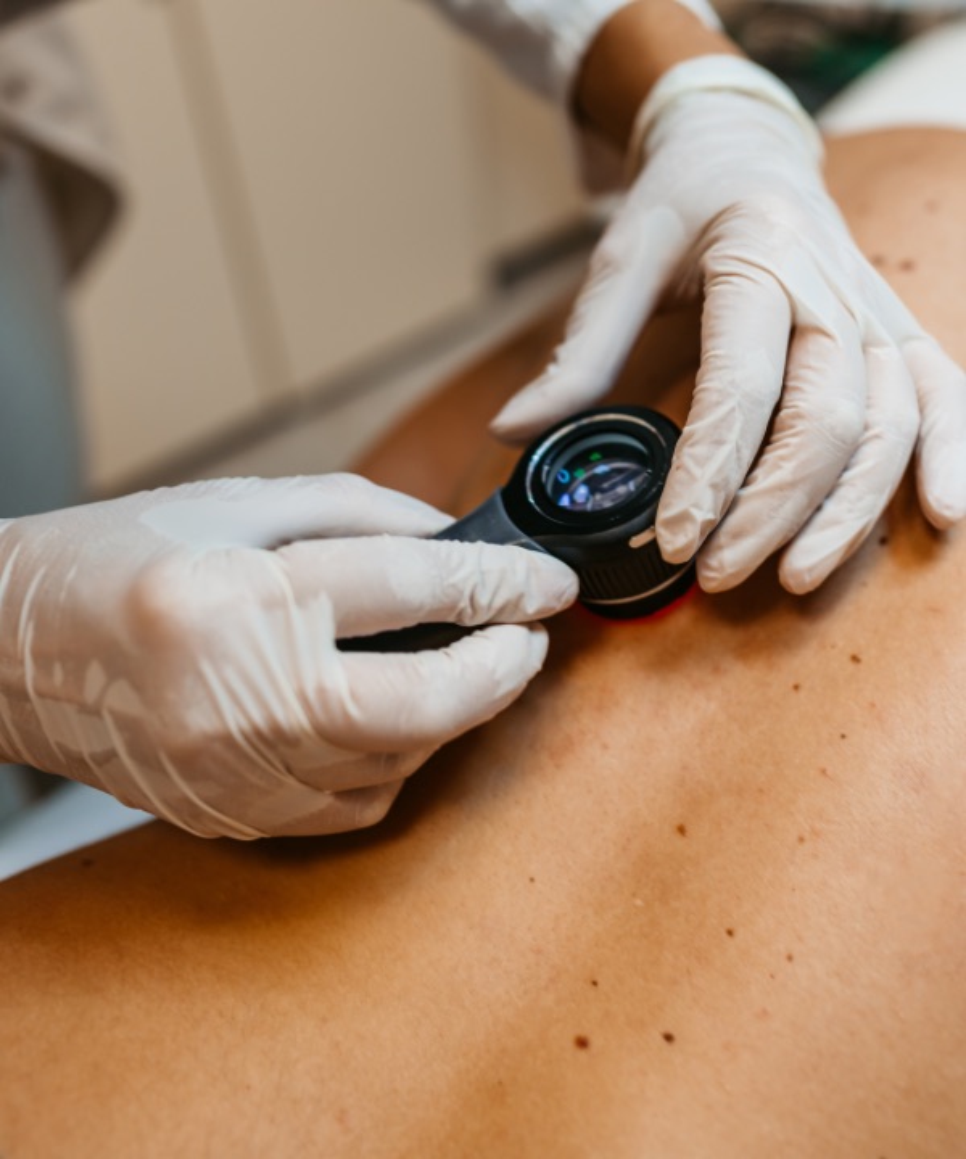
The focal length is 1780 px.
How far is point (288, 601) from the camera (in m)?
0.40
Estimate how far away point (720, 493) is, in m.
0.42
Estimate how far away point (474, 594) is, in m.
0.42
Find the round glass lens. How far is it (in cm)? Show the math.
Position in the image: (598, 474)
Opposite edges: (546, 486), (651, 461)
Span in the image = sqrt((651 - 546)^2 + (486 - 461)^2) = 108 px
Real span ≈ 2.7 cm
Depth = focal length * real span / span in the image = 1780 * 2.7 / 108 = 44.5 cm
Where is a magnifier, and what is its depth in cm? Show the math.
Position in the image: (578, 519)
Opposite edges: (356, 651), (678, 435)
Span in the image = sqrt((678 - 356)^2 + (651 - 435)^2) = 388 px
Real span ≈ 9.6 cm
Depth = focal length * real span / span in the image = 1780 * 9.6 / 388 = 44.0 cm
